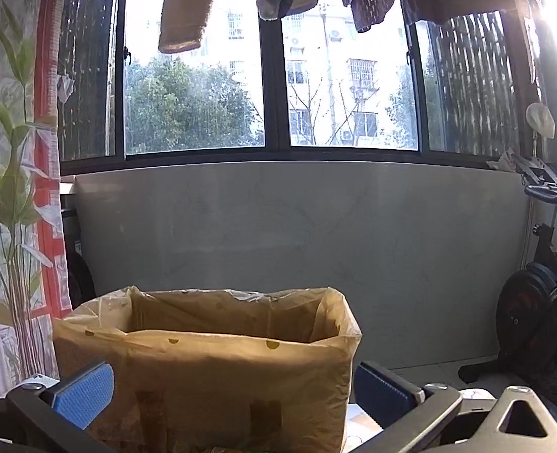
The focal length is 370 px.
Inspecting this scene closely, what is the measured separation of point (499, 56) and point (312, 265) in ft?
5.692

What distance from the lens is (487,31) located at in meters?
1.830

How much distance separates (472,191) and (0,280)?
1861 millimetres

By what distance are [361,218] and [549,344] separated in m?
1.011

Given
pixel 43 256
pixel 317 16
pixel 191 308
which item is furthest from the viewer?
pixel 317 16

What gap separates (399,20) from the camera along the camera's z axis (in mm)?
1717

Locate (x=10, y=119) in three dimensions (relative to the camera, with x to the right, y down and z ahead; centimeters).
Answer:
(-56.7, -25.4, 64.7)

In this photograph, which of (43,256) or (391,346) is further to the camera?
(391,346)

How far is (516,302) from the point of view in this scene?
4.796 feet

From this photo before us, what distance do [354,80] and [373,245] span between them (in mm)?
797

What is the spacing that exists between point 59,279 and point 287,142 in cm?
117.5

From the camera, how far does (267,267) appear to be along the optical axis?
1.593 meters

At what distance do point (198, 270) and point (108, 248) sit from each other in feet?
1.335

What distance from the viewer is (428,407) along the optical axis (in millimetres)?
77

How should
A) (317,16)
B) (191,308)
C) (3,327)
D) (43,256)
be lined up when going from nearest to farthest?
1. (191,308)
2. (3,327)
3. (43,256)
4. (317,16)

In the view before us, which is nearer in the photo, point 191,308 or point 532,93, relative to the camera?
point 191,308

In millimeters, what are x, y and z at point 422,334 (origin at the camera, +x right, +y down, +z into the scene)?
(717, 502, 1700)

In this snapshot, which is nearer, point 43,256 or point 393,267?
point 43,256

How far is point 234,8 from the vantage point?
163.9cm

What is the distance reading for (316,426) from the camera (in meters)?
0.299

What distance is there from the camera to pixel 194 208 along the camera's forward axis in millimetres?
1547

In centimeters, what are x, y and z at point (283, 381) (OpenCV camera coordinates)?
(0.6, 12.8, 29.5)

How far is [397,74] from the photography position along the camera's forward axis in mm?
1745
